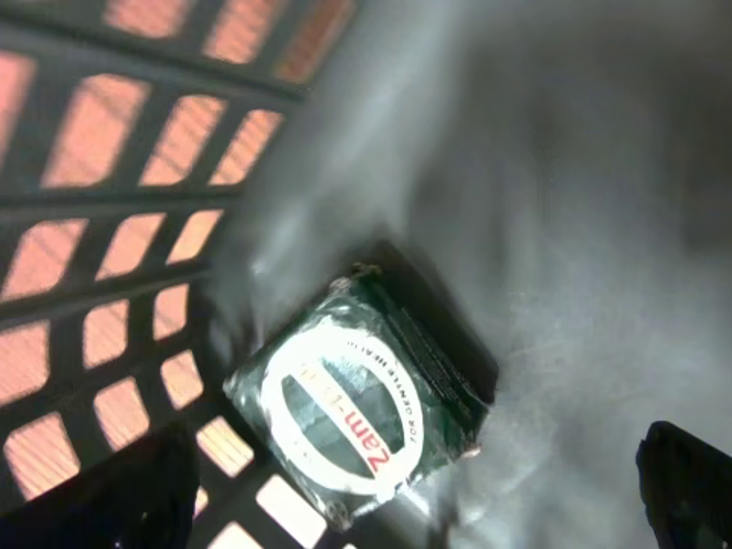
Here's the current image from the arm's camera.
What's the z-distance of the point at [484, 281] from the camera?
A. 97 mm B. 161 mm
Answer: B.
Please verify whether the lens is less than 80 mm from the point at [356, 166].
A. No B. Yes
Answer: A.
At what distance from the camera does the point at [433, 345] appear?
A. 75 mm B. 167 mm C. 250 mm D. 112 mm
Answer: B.
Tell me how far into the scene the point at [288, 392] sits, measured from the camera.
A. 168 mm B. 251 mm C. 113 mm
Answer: A.
